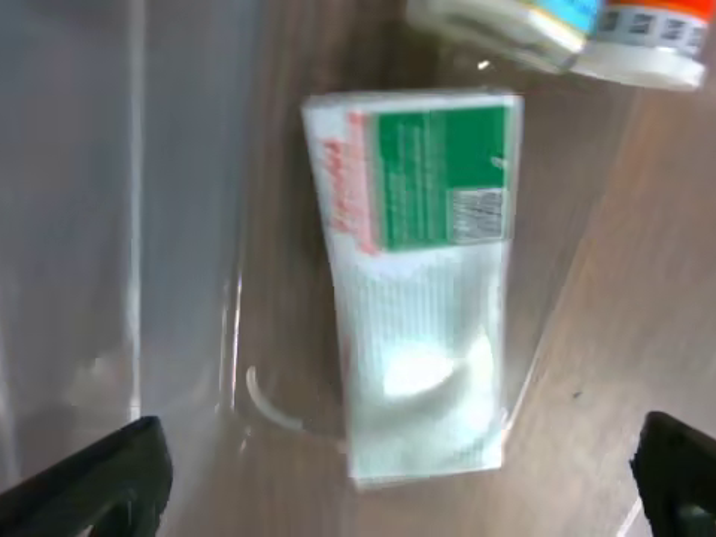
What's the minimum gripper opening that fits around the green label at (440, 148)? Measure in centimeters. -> ~3.2 cm
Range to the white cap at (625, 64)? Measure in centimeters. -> ~11.2 cm
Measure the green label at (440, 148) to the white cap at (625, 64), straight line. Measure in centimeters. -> ~4.7 cm
